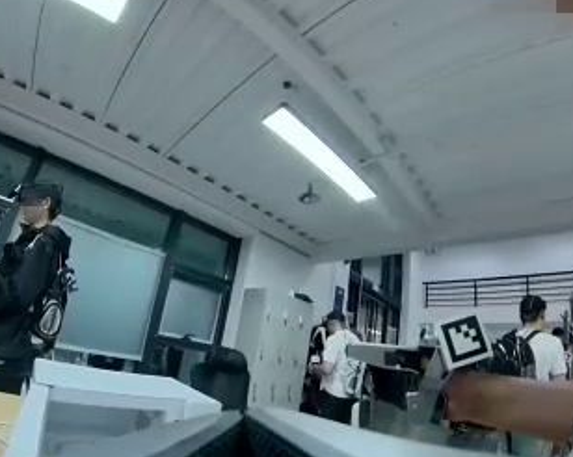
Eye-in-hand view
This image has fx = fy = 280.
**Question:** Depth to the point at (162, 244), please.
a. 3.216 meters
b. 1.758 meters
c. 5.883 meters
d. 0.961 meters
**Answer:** a. 3.216 meters

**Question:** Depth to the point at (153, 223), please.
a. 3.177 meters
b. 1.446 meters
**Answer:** a. 3.177 meters

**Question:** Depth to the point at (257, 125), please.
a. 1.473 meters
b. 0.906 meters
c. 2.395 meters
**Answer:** c. 2.395 meters

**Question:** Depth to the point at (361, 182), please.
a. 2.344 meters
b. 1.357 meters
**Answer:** a. 2.344 meters

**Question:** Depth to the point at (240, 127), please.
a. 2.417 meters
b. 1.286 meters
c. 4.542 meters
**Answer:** a. 2.417 meters

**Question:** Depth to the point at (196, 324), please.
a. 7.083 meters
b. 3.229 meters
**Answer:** b. 3.229 meters

